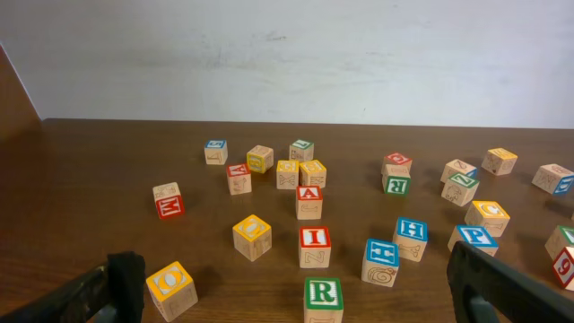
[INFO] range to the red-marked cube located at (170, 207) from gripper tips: 0.302 m.
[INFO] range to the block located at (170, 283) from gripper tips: 0.196 m.
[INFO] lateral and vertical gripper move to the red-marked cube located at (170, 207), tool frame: Left 0.144 m; down 0.137 m.
